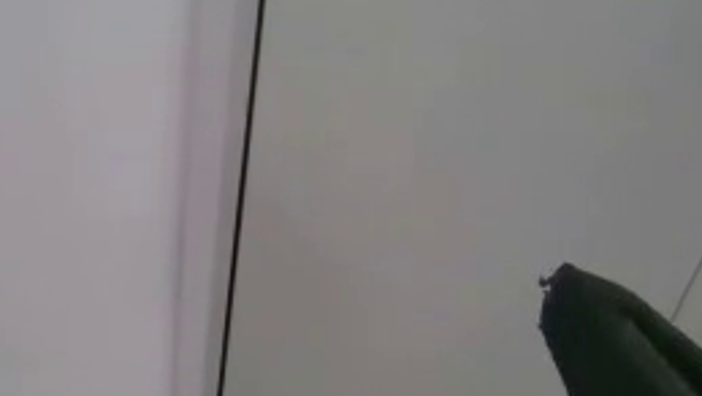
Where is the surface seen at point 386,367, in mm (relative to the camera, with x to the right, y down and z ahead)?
(16, 84, 445)

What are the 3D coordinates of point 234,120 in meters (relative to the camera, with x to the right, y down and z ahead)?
(-0.047, -0.030, 0.350)

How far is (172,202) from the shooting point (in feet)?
2.078

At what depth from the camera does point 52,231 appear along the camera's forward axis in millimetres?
629

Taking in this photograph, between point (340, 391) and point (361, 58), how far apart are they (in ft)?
0.582

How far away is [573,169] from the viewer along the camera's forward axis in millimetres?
404

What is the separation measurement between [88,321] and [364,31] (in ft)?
1.386

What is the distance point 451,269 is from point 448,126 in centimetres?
7.4

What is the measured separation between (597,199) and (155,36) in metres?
0.302

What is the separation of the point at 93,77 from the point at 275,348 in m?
0.261

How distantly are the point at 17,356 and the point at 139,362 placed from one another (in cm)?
10.2

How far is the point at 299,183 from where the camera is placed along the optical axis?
375mm

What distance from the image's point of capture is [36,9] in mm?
553

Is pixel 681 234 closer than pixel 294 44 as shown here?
No

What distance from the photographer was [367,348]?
434 millimetres

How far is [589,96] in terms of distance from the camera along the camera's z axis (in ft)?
1.268

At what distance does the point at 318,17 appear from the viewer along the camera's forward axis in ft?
1.114

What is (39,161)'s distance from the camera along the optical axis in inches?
23.61

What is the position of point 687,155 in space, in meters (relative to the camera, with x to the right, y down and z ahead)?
(0.137, -0.015, 0.412)
